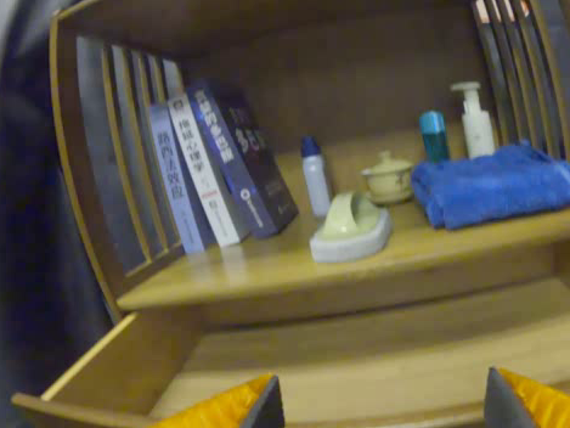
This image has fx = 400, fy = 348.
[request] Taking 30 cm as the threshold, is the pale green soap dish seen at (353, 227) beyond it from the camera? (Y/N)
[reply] Y
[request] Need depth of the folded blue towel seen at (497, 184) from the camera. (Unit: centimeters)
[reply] Approximately 35.5 cm.
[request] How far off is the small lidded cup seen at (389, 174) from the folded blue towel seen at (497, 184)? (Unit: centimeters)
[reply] Roughly 20.7 cm.
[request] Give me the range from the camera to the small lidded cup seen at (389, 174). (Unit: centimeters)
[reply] I'd say 55.0 cm.
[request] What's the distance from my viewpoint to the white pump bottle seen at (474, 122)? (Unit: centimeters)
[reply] Its depth is about 53.3 cm.
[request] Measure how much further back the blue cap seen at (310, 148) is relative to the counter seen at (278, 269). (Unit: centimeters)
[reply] 20.5 cm, approximately.
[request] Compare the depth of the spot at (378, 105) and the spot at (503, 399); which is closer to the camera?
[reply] The spot at (503, 399) is nearer.
